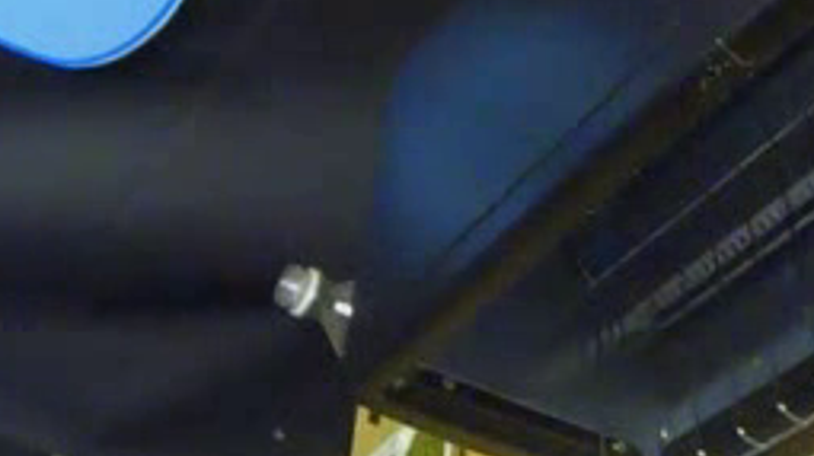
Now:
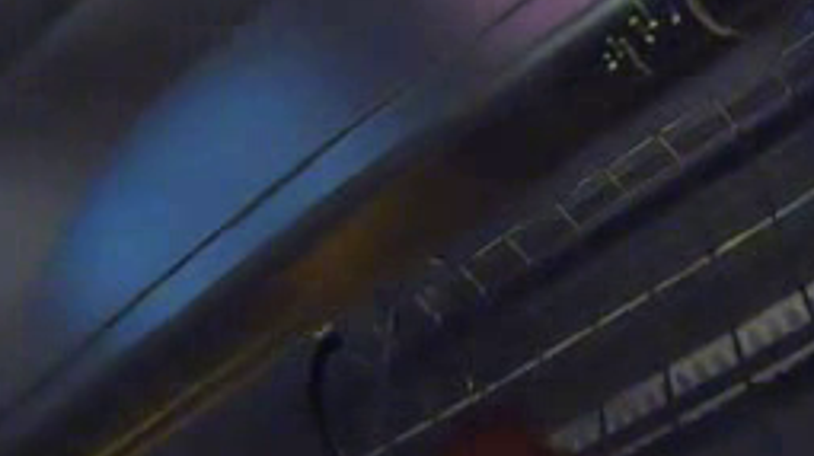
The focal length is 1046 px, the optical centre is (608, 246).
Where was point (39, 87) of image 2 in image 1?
[281, 37]
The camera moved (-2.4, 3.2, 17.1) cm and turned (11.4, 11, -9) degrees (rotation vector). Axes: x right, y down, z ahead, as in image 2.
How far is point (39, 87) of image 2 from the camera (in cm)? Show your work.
Same point in image 1: (281, 37)
Lens distortion: too large to triangulate
Depth by eye ≈ 63.5 cm
